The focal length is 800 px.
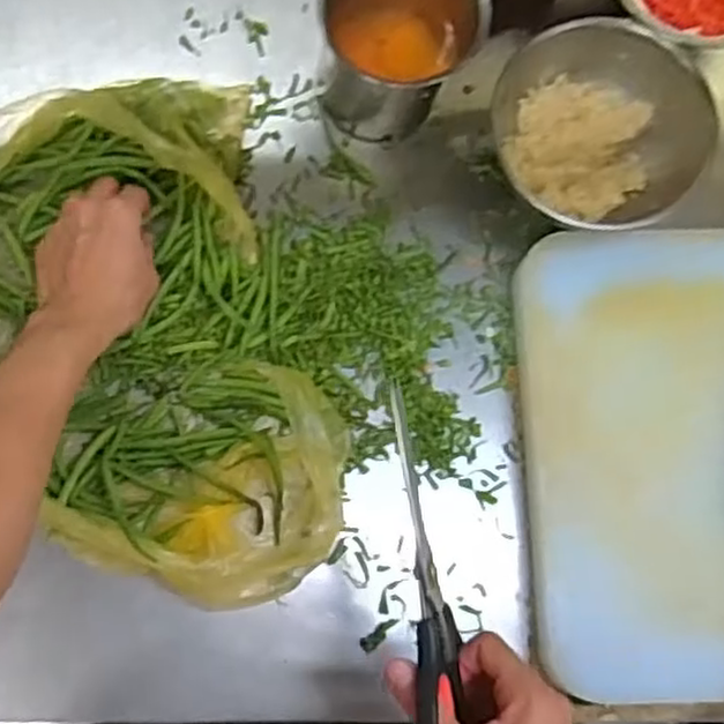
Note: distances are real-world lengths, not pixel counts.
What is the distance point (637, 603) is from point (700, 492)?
0.09 m

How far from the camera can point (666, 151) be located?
0.68 m

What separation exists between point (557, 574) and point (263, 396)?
0.812ft

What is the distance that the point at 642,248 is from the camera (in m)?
0.66

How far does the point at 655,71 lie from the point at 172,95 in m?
0.35

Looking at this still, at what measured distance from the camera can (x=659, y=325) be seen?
0.65 metres

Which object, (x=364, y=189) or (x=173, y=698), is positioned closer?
(x=173, y=698)

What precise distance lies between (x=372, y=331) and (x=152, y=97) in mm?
240

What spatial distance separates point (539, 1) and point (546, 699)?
1.842ft

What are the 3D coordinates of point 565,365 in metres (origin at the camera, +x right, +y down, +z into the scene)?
(0.137, 0.009, 0.622)

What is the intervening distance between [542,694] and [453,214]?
14.98 inches

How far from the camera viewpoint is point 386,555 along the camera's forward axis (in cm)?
59.1

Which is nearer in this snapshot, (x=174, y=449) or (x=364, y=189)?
(x=174, y=449)

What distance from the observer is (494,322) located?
0.66 m

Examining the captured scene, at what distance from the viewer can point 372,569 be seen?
58.8 centimetres

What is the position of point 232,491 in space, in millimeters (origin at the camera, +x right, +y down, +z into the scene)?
(-97, 97, 569)

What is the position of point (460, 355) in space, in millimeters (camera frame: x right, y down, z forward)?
(67, 1, 649)

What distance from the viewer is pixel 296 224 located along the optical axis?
65.4 centimetres

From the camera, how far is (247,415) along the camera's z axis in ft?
1.95

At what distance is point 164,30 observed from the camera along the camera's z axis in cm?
67.8
